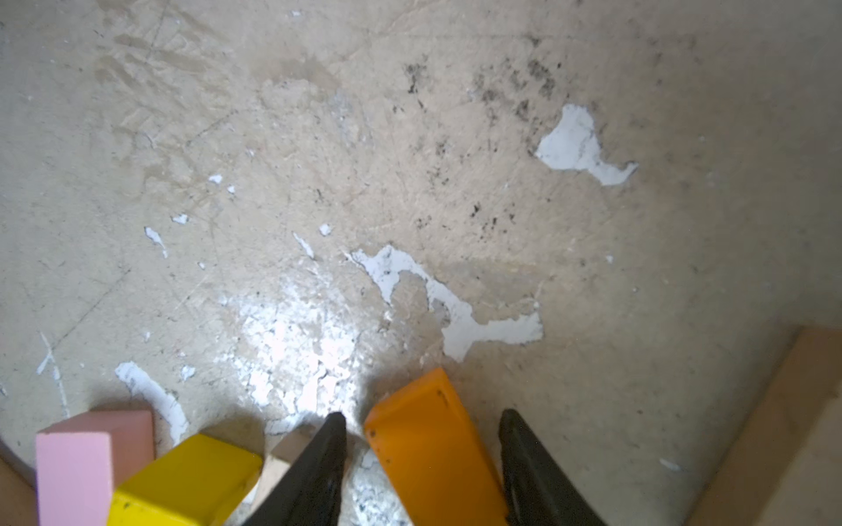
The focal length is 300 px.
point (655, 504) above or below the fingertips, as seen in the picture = Below
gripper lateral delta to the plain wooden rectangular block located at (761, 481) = Right: 9.4 cm
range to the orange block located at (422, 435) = 8.3 cm
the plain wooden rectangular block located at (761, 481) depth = 8.1 cm
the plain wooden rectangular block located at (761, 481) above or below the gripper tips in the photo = Below
